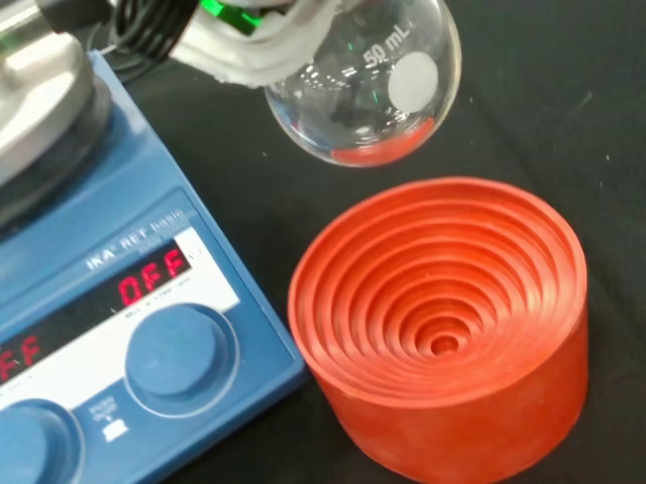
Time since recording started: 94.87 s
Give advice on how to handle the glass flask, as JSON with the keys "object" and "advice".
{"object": "glass flask", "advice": "Grip it gently by the neck, avoid knocking it against hard surfaces, and set it down in a stable support so it cannot roll."}

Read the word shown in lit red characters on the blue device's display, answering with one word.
OFF

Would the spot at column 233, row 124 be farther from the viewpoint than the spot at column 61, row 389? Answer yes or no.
Yes

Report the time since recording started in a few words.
94.87 s

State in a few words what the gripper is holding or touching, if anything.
A clear round-bottom flask

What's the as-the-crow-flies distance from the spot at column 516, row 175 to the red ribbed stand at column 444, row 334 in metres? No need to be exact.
0.10

